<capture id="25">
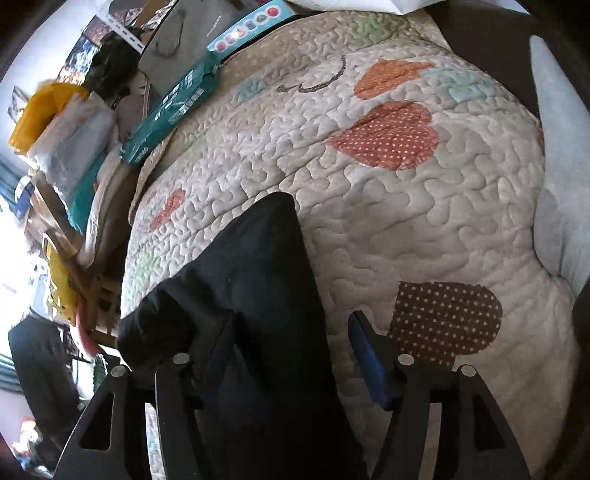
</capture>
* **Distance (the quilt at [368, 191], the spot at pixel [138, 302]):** 32.7 cm.
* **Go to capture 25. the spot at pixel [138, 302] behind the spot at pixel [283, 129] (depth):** 4.1 cm.
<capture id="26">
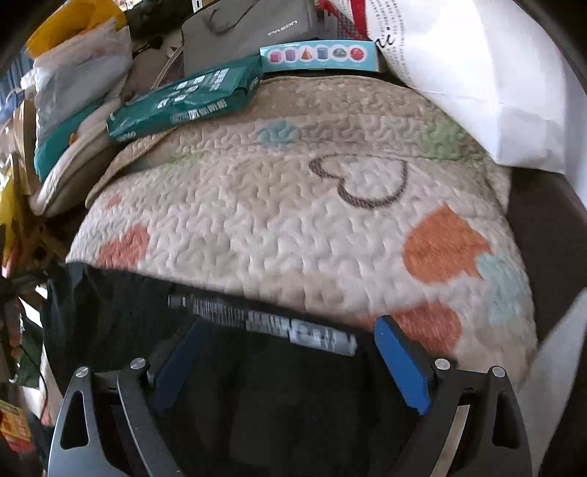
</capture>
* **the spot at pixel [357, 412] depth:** 11.0 cm.
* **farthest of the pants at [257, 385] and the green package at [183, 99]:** The green package.
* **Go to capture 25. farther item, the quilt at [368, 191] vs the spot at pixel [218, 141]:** The spot at pixel [218, 141].
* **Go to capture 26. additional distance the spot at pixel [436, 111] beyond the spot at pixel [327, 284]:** 6.0 cm.
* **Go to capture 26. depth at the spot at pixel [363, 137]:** 27.6 cm.
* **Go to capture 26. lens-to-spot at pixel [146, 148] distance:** 31.1 cm.
